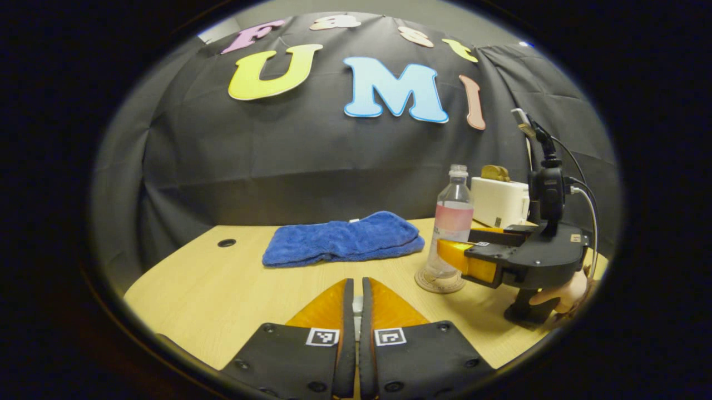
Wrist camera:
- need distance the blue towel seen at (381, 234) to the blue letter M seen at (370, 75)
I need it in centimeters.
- 59.5 cm.
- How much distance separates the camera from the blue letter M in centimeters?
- 46.1 cm.
